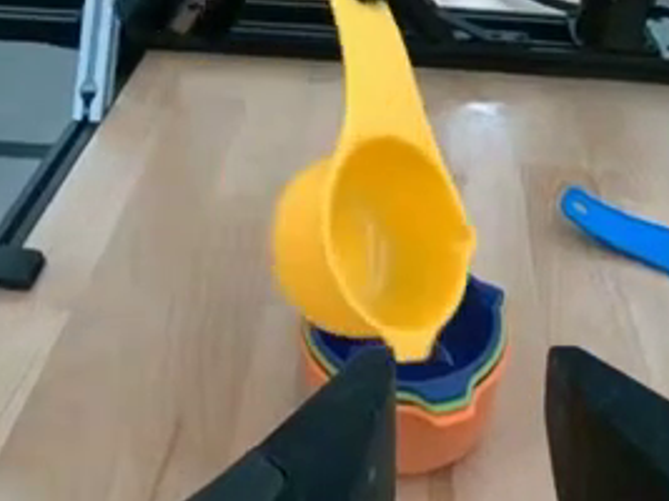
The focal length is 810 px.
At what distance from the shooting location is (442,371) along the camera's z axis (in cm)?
30.1

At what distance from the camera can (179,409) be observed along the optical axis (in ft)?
1.173

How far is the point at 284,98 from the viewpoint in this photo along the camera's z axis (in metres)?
0.572

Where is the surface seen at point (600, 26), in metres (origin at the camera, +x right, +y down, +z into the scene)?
(0.199, -0.168, 0.590)

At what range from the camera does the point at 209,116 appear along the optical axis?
1.814 ft

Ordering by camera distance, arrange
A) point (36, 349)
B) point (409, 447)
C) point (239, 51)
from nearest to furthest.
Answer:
1. point (409, 447)
2. point (36, 349)
3. point (239, 51)

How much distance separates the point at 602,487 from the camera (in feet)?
0.268

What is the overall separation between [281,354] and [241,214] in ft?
0.369

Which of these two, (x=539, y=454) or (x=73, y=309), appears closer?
(x=539, y=454)

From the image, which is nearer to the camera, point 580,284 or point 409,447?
point 409,447

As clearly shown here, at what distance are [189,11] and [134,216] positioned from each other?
0.143 metres

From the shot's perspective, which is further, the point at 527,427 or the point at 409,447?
the point at 527,427

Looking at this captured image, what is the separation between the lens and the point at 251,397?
364mm

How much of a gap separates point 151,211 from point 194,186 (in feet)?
0.108

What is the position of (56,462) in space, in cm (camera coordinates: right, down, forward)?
(-11.3, 8.6, 33.8)

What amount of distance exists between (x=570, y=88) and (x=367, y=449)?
560mm

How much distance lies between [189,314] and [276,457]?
0.338 meters

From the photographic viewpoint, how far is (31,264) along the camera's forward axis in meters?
0.423

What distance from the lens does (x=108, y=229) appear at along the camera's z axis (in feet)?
1.499

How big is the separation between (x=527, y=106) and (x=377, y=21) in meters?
0.307

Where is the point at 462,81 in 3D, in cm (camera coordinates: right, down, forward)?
(9.6, -12.6, 59.8)

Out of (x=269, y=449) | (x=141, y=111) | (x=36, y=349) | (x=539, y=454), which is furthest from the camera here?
(x=141, y=111)

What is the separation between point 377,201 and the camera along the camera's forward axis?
28.0 centimetres
